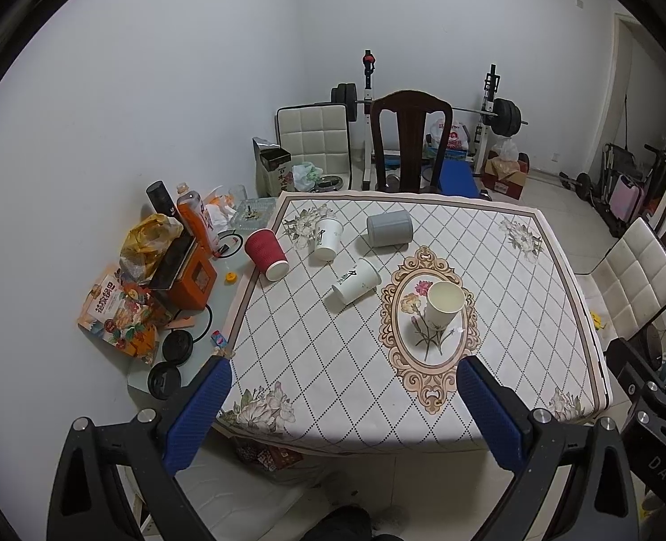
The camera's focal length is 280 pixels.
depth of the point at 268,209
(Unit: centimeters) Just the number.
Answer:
82.8
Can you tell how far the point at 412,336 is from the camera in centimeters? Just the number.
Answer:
52.1
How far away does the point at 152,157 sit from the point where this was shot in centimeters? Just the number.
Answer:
57.9
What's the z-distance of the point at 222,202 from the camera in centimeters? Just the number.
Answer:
81.2
